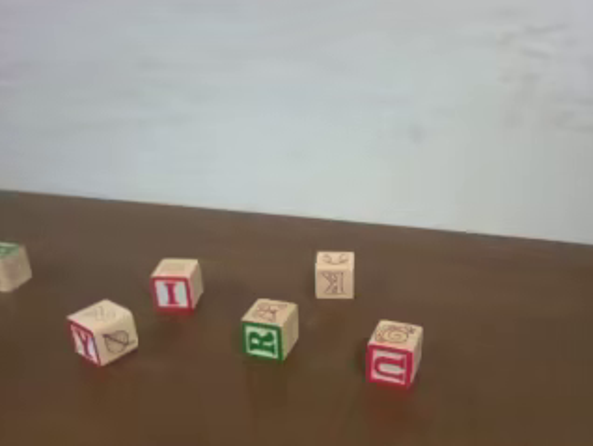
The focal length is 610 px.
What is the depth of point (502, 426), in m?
0.369
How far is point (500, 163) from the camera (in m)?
0.587
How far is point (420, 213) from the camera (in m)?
0.625
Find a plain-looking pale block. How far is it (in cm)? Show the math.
Location: (101, 325)
Edge pixels: (75, 345), (133, 319)
Size in the image = √((133 - 75)² + (345 - 319)²) = 64 px
Actual size ≈ 4.2 cm
Depth = focal length × actual size / size in the image = 610 × 4.2 / 64 = 40.0 cm
